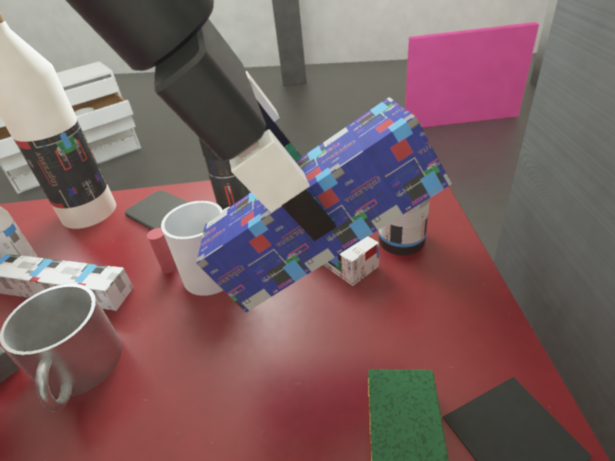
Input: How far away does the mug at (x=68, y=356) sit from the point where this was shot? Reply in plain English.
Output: The z-distance from the camera to the mug at (x=68, y=356) is 0.418 metres.
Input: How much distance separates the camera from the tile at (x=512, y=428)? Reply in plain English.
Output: Measured from the camera, the tile at (x=512, y=428) is 0.378 metres away.
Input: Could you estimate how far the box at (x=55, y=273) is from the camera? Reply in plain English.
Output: Measured from the camera, the box at (x=55, y=273) is 0.548 metres away.
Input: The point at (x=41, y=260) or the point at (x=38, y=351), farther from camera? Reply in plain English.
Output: In this photo, of the point at (x=41, y=260) and the point at (x=38, y=351), the more distant one is the point at (x=41, y=260).
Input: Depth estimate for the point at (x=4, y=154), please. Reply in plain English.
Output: The point at (x=4, y=154) has a depth from the camera of 1.843 metres.
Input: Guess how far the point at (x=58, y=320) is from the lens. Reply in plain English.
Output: The point at (x=58, y=320) sits 0.489 metres from the camera.
